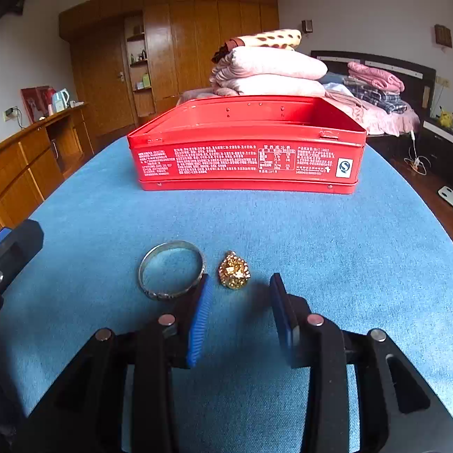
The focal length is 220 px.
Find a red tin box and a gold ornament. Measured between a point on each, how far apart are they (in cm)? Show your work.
Red tin box: pixel (247, 164), depth ≈ 19.5 cm
Gold ornament: pixel (234, 271), depth ≈ 13.3 cm
Difference across the image ≈ 8.8 cm
Depth difference = 19.5 - 13.3 = 6.2 cm
Distance = √(difference across the image² + depth difference²) = √(8.8² + 6.2²) = 10.8 cm
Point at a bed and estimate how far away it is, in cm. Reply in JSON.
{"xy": [380, 115], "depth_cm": 113.4}
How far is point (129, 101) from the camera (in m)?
2.845
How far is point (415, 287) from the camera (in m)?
0.112
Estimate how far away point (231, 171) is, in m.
0.203
